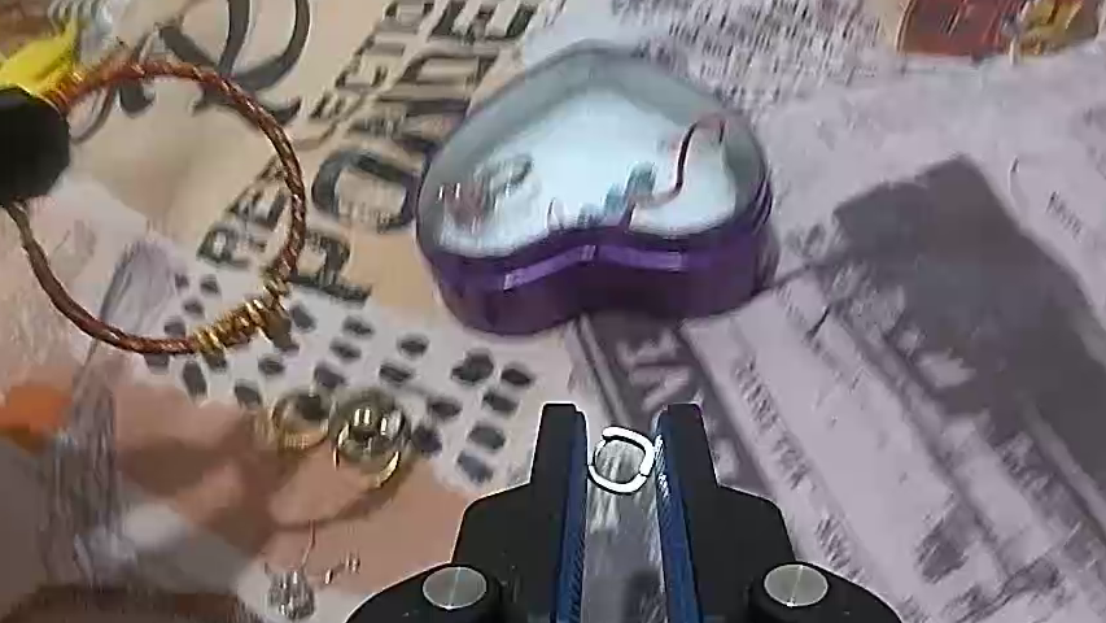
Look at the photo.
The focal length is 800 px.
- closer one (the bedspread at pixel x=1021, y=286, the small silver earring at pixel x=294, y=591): small silver earring
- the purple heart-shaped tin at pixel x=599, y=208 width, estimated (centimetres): 10.1
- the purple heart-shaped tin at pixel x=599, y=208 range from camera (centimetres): 22.8
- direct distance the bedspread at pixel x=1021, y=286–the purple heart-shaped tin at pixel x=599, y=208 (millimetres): 125
